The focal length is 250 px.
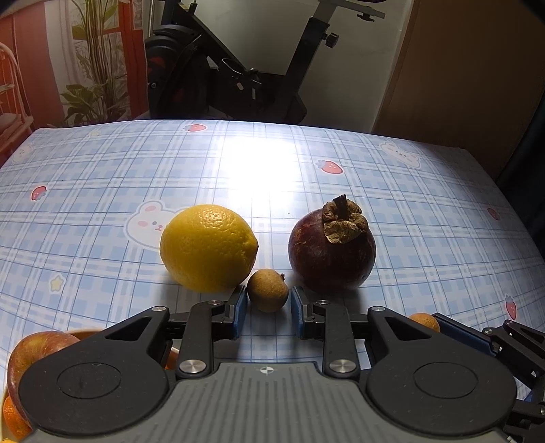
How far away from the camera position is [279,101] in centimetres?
80.5

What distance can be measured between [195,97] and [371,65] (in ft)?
2.45

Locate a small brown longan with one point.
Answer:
[267,288]

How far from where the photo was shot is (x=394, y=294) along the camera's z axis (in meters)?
0.18

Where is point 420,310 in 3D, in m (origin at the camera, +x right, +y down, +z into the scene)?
(0.122, 0.063, 0.170)

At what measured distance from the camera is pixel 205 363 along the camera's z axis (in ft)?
0.21

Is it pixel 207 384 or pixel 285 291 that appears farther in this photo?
pixel 285 291

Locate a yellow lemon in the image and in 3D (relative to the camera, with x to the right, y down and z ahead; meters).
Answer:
(207, 248), at (-0.031, 0.009, 0.132)

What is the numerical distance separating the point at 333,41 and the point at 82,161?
0.73 m

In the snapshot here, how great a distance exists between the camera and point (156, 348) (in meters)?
0.07

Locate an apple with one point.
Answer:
[37,354]

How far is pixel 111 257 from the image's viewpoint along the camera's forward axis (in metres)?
0.17

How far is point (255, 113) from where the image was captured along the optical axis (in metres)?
0.85

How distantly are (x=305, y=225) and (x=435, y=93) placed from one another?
0.43 m

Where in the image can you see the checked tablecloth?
(101, 211)

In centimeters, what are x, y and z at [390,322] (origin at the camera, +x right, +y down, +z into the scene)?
(4.7, 3.5, 8.6)

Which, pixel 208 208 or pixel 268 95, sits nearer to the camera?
pixel 208 208

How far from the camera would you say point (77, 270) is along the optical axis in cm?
16.3

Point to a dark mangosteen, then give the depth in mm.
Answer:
(330, 248), 143 mm

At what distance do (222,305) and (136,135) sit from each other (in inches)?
11.20

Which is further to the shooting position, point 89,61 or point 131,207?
point 89,61

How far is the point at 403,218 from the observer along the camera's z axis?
23.3 centimetres
